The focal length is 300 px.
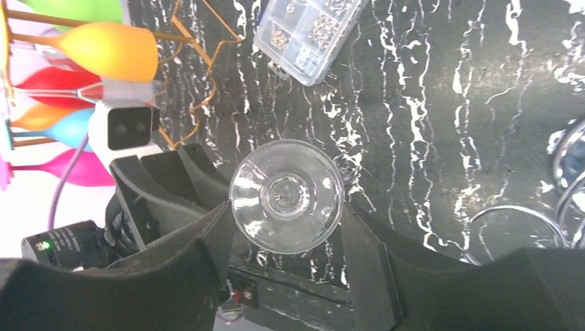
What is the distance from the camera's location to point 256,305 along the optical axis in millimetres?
693

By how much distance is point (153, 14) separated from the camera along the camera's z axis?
2.337ft

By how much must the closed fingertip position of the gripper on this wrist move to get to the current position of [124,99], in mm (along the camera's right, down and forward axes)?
(-163, -86, 141)

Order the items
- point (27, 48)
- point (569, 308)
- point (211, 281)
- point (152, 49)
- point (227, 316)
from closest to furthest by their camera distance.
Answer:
point (569, 308) → point (211, 281) → point (152, 49) → point (27, 48) → point (227, 316)

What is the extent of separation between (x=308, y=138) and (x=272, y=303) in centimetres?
38.8

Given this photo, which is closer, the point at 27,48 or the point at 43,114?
the point at 27,48

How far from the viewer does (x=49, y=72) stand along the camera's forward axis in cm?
51.3

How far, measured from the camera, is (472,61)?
14.24 inches

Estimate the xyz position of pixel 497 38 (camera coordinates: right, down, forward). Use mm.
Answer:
(238, -151, 343)

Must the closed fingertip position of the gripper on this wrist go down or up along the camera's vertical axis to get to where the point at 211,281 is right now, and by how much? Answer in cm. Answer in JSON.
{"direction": "down", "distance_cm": 1.8}

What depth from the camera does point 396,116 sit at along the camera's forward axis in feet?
1.404

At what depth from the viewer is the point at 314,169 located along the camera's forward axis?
142 mm

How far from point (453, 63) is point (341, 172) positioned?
219 mm

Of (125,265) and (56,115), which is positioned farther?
(56,115)

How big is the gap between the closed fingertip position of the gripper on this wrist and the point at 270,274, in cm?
54.6

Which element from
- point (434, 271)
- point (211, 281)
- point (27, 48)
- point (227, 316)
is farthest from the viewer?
point (227, 316)

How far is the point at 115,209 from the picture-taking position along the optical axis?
0.945ft

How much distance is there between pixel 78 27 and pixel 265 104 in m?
0.297

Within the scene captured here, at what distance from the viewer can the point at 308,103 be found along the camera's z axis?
0.509 meters

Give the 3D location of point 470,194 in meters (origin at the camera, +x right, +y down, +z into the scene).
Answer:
(0.234, 0.035, 0.391)

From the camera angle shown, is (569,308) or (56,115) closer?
(569,308)

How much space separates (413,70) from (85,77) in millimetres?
571

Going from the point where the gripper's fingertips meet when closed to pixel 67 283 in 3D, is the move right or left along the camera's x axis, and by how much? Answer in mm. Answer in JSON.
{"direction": "left", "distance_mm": 29}

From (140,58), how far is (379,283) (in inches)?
18.05

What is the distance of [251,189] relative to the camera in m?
0.141

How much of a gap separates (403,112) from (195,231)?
1.264ft

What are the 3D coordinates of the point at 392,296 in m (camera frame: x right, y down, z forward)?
(0.024, 0.032, 0.073)
